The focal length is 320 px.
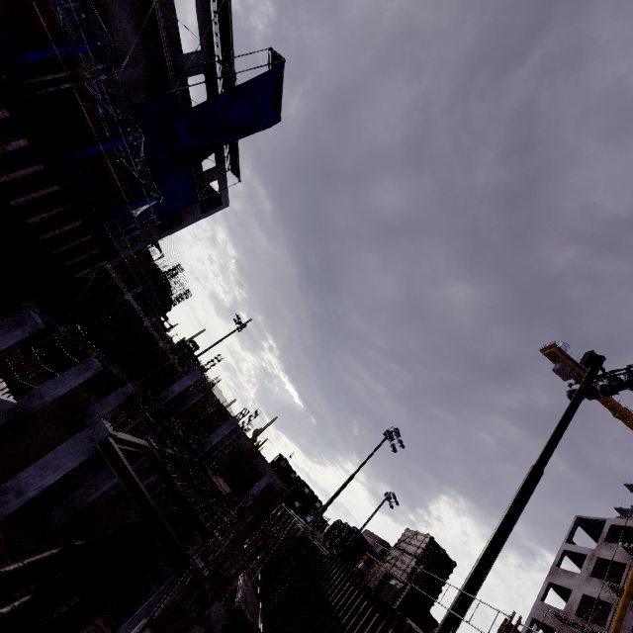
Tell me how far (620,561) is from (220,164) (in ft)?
168

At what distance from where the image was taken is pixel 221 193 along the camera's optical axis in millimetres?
28156

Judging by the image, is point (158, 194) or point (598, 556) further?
point (598, 556)

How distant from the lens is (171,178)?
21.5 m

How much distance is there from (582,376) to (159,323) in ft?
206

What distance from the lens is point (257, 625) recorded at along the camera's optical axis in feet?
44.3

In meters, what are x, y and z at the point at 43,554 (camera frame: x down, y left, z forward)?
(6.51, 7.48, 8.66)

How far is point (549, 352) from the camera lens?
53.6m

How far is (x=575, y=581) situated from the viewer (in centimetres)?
3167

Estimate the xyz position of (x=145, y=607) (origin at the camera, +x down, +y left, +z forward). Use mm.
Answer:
(7549, 4422, 8203)

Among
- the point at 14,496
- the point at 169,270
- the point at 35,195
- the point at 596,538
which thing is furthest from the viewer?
the point at 596,538

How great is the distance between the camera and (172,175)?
2136 cm

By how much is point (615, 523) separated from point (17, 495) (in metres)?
49.5

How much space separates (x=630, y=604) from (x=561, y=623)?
621cm

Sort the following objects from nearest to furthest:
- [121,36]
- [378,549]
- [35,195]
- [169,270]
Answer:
1. [35,195]
2. [121,36]
3. [378,549]
4. [169,270]

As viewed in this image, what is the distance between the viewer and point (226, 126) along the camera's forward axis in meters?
21.2

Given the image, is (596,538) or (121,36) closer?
(121,36)

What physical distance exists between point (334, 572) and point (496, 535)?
7.34 m

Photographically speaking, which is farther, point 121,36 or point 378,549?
point 378,549

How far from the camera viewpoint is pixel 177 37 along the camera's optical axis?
20859mm

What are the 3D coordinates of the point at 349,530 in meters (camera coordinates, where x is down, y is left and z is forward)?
(11.61, -1.80, 17.16)

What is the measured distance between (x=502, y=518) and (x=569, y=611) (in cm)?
3556

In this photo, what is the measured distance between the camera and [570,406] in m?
11.0
